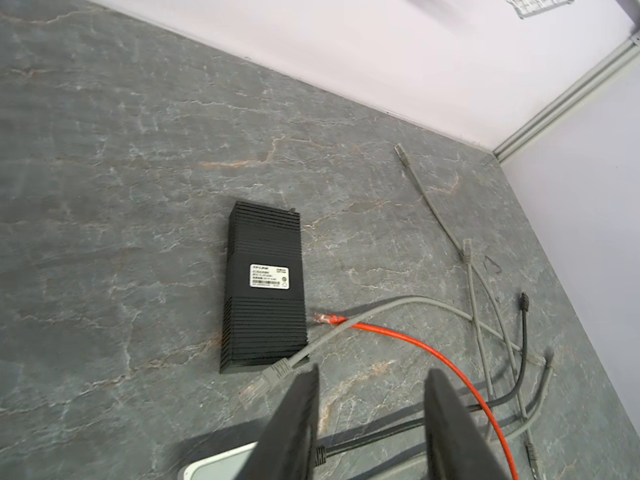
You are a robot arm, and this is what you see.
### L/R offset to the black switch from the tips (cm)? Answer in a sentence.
The off-center distance of the black switch from the gripper centerline is 8.7 centimetres to the left.

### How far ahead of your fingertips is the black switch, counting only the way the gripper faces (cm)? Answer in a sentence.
To be level with the black switch, the gripper must still advance 16.9 centimetres.

